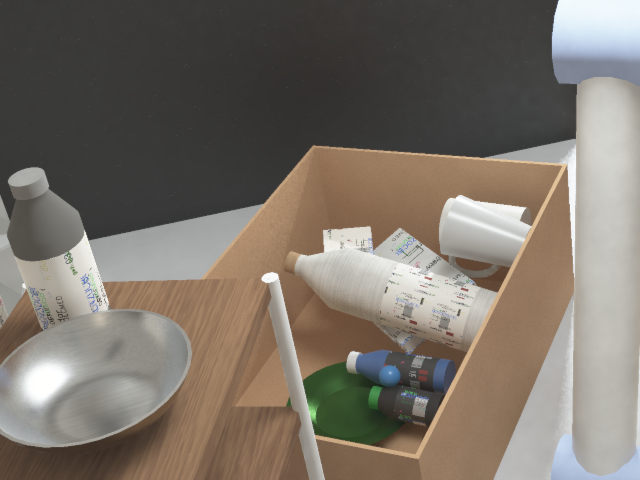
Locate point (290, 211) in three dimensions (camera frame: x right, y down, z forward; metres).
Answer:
(-0.044, -0.043, 1.733)

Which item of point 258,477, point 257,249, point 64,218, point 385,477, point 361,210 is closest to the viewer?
point 64,218

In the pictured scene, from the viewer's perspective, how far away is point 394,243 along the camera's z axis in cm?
170.3

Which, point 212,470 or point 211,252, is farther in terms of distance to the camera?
point 211,252

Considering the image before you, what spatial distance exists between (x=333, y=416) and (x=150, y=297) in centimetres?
59.6

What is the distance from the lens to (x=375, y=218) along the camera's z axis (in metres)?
1.814

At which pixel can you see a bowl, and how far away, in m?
[92, 381], 0.945 m

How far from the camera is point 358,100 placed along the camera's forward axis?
2.021m

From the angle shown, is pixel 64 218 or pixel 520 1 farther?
pixel 520 1

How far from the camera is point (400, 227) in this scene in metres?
1.803

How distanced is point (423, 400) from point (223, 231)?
67.7 centimetres

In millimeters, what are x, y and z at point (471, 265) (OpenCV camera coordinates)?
(235, 40, 1786)

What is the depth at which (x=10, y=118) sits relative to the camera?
195.8 cm

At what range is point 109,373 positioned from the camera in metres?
0.950

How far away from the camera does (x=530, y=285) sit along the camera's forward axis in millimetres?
1507

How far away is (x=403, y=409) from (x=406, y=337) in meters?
0.110

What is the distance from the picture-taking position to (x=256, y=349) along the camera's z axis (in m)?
1.680

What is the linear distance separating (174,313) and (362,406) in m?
0.624
